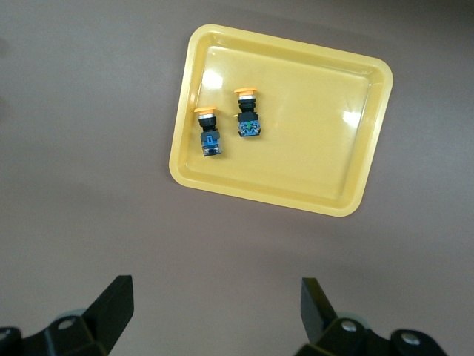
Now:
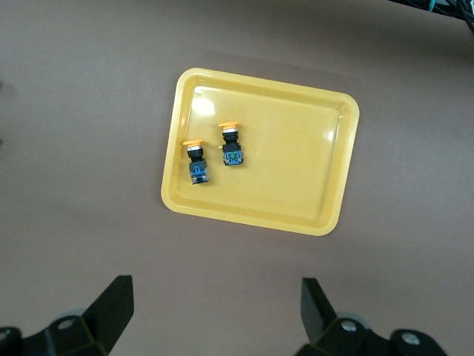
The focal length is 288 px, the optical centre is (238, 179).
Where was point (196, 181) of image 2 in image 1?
[208, 153]
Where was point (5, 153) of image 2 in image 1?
out of view
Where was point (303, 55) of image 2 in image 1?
[332, 13]
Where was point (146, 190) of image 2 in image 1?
[152, 162]
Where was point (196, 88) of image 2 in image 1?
[210, 48]
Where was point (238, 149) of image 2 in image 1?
[256, 119]
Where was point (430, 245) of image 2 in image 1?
[459, 230]
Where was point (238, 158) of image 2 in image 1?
[255, 129]
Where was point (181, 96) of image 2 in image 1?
[193, 56]
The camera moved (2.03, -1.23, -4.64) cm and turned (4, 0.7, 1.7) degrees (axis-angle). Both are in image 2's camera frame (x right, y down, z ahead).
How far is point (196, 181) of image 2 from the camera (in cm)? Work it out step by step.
Same point in image 1: (208, 153)
Lens distortion: small
Without the rotation = (208, 153) rotated by (-4, -0.7, -1.7) degrees = (204, 174)
Parallax in x = 204 - 196 = 8 px, too small to triangulate
Depth by eye ≈ 52.2 cm
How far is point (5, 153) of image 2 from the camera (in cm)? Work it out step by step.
Same point in image 1: out of view, so can't triangulate
Depth by eye ≈ 55.8 cm
